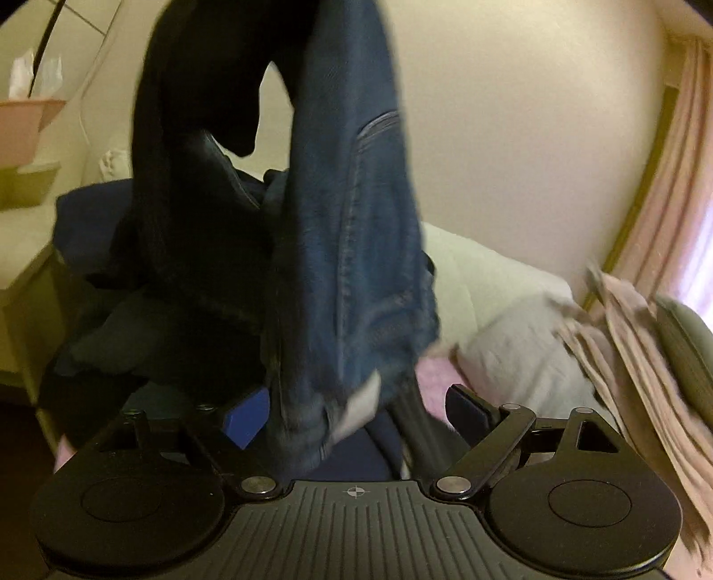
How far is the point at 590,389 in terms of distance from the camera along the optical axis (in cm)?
50.7

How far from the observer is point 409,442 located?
1.366 ft

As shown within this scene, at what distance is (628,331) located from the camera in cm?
49.2

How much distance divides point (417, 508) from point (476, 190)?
2.724ft

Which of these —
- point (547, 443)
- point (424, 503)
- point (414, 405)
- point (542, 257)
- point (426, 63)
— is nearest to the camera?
point (424, 503)

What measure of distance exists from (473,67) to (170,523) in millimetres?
887

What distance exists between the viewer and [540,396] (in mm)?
552

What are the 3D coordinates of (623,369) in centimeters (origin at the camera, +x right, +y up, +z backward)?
(55.1, -12.7, -48.6)

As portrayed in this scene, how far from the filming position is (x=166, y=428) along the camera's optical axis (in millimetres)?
77

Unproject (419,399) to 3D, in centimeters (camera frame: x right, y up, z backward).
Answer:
(10.2, -13.8, -46.6)

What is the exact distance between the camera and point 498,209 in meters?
0.791

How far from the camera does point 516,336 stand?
68.2cm

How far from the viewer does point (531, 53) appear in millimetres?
590

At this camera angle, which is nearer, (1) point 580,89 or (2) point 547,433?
(2) point 547,433

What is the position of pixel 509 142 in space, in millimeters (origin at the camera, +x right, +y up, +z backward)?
(413, 423, -706)

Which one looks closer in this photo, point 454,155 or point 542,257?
point 454,155

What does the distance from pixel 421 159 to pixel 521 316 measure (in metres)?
0.438

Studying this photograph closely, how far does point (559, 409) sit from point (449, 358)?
301 mm

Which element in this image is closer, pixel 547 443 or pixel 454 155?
pixel 547 443

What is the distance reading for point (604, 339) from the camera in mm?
528

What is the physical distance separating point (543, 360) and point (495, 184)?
1.492 feet

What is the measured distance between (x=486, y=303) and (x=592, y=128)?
72.1cm

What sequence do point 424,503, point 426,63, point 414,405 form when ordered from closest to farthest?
point 424,503
point 414,405
point 426,63
